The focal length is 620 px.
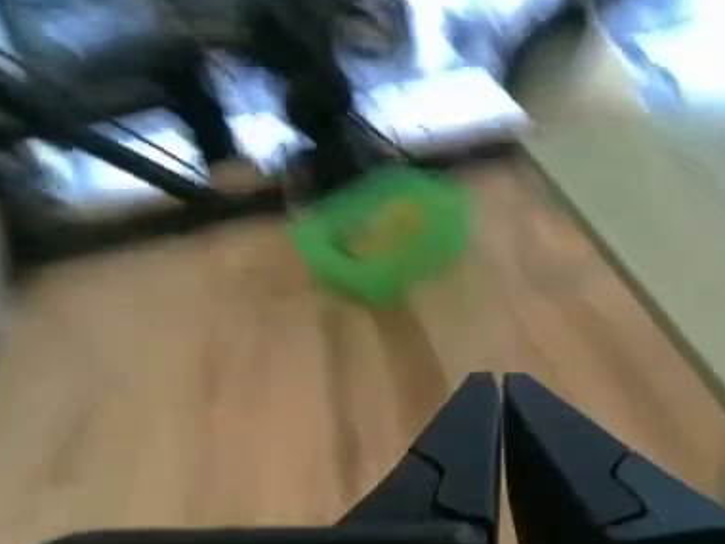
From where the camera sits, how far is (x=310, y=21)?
490 millimetres

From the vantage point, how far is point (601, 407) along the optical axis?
41.1 centimetres

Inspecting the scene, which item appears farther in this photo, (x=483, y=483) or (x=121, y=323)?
(x=121, y=323)

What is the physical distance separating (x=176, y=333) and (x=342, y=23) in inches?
12.65

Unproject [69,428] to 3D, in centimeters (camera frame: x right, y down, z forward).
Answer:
(-23.1, 12.5, 52.4)

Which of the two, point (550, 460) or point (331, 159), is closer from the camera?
point (550, 460)

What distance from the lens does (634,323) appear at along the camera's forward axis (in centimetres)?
47.9

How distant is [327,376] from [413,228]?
0.20 meters

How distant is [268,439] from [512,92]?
1.328 feet

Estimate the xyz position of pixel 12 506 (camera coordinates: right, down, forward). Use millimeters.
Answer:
(-242, 165, 463)

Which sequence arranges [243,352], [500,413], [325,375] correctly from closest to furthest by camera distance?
[500,413] → [325,375] → [243,352]

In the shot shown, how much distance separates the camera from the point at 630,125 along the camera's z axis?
47.1 cm

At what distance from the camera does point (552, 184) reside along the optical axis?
421mm

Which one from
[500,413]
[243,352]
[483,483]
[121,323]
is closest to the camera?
[483,483]

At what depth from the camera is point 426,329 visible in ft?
1.75

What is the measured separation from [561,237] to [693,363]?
0.37m

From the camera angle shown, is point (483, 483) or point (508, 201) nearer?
point (483, 483)

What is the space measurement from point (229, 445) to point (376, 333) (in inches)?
6.04

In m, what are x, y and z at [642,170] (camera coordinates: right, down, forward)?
(0.191, -0.069, 0.402)

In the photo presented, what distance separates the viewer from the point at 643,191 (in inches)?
14.80

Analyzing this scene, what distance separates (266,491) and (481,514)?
390 mm

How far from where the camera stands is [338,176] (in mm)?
710

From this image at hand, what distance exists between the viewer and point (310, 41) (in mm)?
481
